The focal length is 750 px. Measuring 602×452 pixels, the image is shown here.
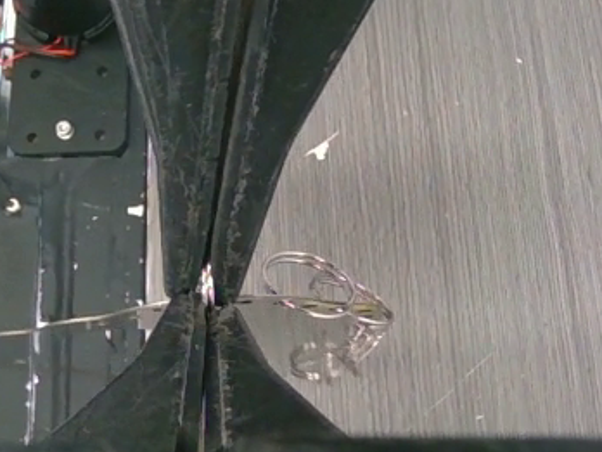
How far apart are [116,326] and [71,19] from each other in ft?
0.57

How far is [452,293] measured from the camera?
0.41 metres

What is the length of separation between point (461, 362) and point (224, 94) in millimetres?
318

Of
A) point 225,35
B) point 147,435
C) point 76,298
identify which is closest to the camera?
point 147,435

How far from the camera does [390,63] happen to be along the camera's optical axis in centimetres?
44.6

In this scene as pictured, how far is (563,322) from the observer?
1.349ft

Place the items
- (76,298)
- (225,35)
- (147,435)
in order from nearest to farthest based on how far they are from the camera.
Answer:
(147,435), (225,35), (76,298)

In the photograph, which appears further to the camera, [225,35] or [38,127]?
[38,127]

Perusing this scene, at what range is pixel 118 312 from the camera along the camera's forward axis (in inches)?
15.87

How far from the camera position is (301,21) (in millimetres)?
108

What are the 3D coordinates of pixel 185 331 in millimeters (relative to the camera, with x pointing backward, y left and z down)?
(-122, 19, 17)

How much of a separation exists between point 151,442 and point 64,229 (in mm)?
357

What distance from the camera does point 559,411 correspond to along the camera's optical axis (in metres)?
0.40

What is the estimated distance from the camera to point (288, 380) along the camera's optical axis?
39.8cm

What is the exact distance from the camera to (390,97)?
441mm

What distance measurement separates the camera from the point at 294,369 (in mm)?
399

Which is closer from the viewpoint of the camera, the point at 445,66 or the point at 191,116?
the point at 191,116

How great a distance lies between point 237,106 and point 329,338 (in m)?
0.30

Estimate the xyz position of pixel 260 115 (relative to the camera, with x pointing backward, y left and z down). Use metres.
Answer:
(-0.118, 0.007, -0.017)

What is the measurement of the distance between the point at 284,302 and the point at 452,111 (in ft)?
0.48

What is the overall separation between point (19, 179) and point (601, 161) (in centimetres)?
32.8

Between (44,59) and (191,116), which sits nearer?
(191,116)

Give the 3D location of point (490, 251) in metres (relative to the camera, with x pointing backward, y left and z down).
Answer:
(-0.420, -0.101, 0.014)
